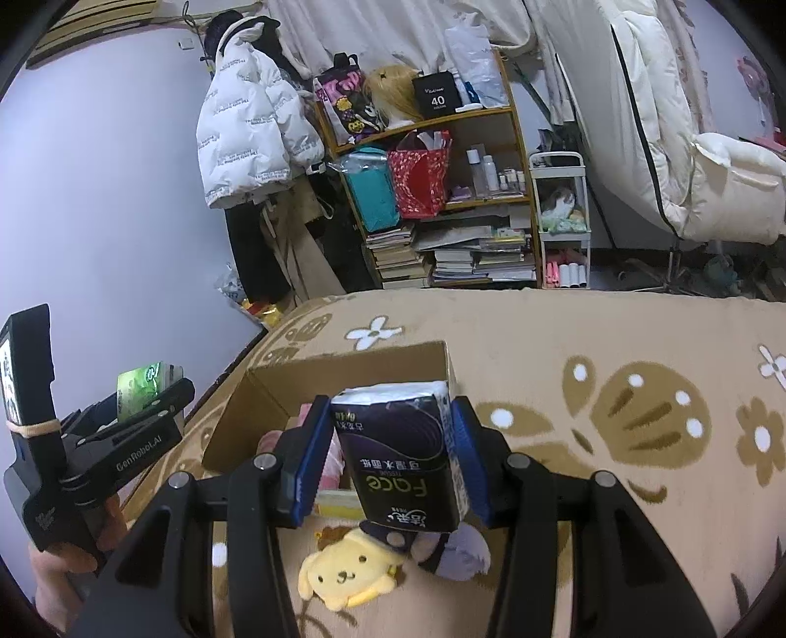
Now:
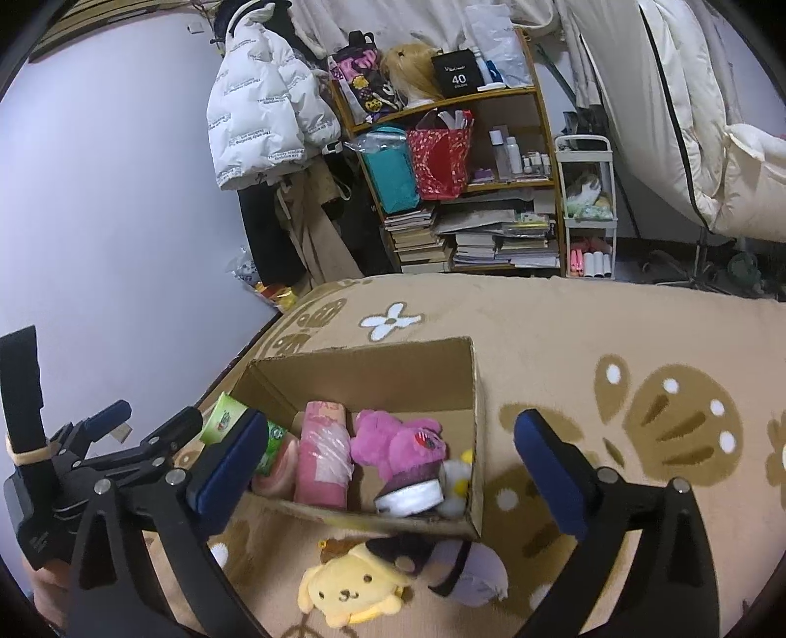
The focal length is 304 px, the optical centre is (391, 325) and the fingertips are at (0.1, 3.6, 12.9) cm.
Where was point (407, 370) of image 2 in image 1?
[390, 372]
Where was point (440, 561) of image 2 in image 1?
[427, 537]
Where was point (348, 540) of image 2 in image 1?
[343, 527]
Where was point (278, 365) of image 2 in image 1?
[273, 372]
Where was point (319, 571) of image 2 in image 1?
[317, 557]
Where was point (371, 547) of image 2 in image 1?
[364, 529]
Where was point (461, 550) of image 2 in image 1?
[445, 527]
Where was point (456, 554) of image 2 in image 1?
[440, 530]
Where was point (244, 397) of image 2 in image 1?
[242, 402]
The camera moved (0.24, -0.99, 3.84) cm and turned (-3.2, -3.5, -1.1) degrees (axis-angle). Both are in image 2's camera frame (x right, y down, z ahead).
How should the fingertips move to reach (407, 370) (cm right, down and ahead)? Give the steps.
In image 1: (390, 372)
Lens distortion: small
Corrected for the turn = (390, 372) rotated by (3.2, 3.5, 1.1) degrees = (408, 355)
Parallax in y = 355 − 370 = -15 px
Pixels from centre = 355 − 325 = 30 px
Depth = (focal length × move down − pixels from centre × move ahead) ÷ parallax = (304 × (-0.99) − 30 × 3.84) ÷ (-15) = (-300.96 − 115.2) ÷ (-15) = -416.16 ÷ (-15) = 27.7 cm
Right of the camera = (x − centre x) × depth ÷ focal length = (407 − 391) × 27.7 ÷ 304 = 1.5 cm
Down from the camera = (y − centre y) × depth ÷ focal length = (370 − 325) × 27.7 ÷ 304 = 4.1 cm
From the fingertips = (right, down, depth) − fingertips = (1.5, 4.1, 27.7) − (0.1, 3.6, 12.9) = (1.4, 0.5, 14.8) cm
Is that point where the fingertips would close? no
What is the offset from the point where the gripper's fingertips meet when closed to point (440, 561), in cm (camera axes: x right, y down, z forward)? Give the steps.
In image 1: (427, 537)
Lens distortion: too large to triangulate
Depth by eye ≈ 15.6 cm
Right of the camera ≈ 3.3 cm
Down from the camera ≈ 15.9 cm
From the fingertips = (right, down, depth) − fingertips = (3.3, 15.9, 15.6) − (0.1, 3.6, 12.9) = (3.2, 12.3, 2.7) cm
Is that point where the fingertips would close? no
